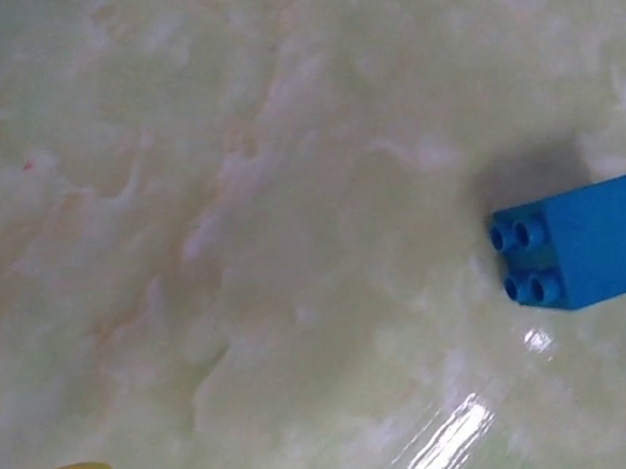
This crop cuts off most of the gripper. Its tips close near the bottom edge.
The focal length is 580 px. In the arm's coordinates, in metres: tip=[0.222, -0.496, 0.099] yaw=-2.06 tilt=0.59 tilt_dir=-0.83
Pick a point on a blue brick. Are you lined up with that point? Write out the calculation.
Blue brick: at (585, 246)
Spot straight below the gripper: (312, 389)
Gap right in the image: about 0.070 m
Gap up in the image: about 0.042 m
Image right, in the arm's axes = (cos(yaw), sin(yaw)) = (cos(-2.06), sin(-2.06)) = (-0.470, -0.883)
Image up, in the arm's axes = (-sin(yaw), cos(yaw)) = (0.883, -0.470)
Move = gap right * image right + gap up * image up = 0.070 * (-0.470, -0.883) + 0.042 * (0.883, -0.470) = (0.004, -0.082) m
Goal = tip + move = (0.222, -0.496) + (0.004, -0.082) = (0.226, -0.578) m
Distance to move = sqrt(0.004^2 + (-0.082)^2) = 0.082 m
Lined up (within 0.02 m)? 0.082 >= 0.02, so no
